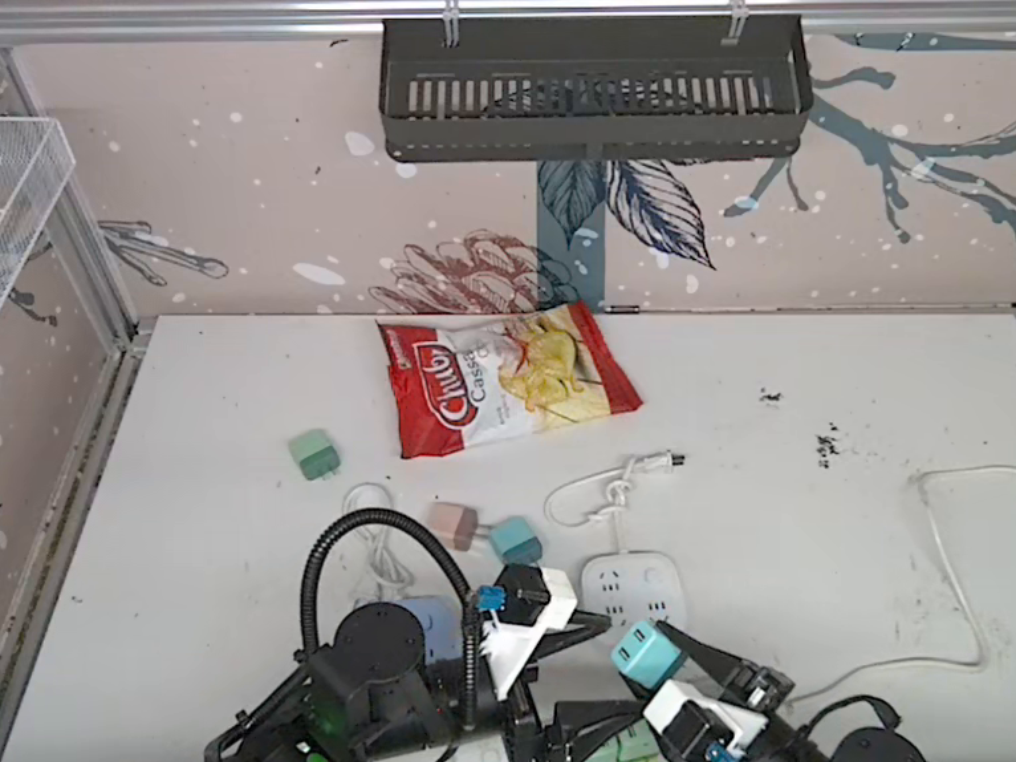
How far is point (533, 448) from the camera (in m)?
1.10
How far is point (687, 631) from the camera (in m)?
0.94
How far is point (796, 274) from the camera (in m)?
1.23
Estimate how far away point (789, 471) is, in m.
1.09
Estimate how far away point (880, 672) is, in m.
0.91
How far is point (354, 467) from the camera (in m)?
1.09
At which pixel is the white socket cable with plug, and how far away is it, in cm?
(578, 499), 105.4 cm
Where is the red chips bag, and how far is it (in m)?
(454, 384), 1.099 m
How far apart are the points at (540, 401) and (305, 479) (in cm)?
27.9
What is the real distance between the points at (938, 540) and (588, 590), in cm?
35.7
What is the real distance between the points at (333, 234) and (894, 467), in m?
0.72
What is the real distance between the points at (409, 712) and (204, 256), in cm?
76.8
